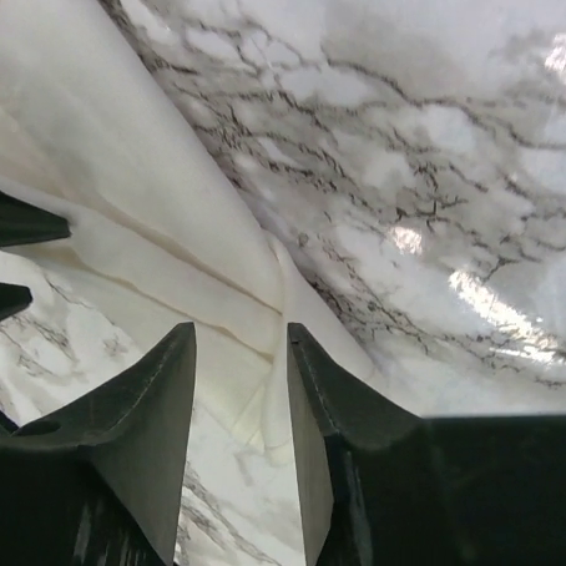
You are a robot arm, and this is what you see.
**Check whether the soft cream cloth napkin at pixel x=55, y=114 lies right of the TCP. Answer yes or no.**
no

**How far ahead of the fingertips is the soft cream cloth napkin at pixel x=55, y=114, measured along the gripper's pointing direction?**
11.3 centimeters

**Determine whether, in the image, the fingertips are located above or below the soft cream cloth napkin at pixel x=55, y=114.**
below

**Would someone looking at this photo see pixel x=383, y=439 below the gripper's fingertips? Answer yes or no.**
yes

